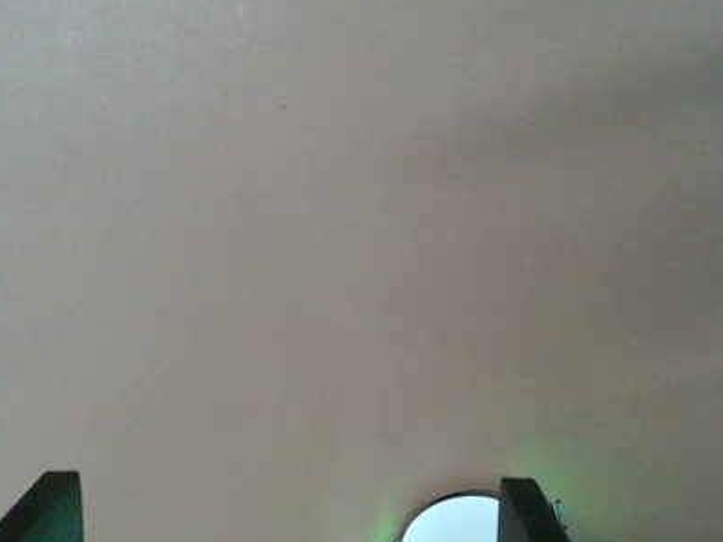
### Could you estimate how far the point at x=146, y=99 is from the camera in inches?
23.3 inches.

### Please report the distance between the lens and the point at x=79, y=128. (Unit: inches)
23.6 inches.

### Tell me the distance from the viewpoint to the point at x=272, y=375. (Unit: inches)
27.5 inches.

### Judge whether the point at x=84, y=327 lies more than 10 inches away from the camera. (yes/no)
Yes.

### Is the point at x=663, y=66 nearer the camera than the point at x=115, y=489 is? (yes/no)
Yes.

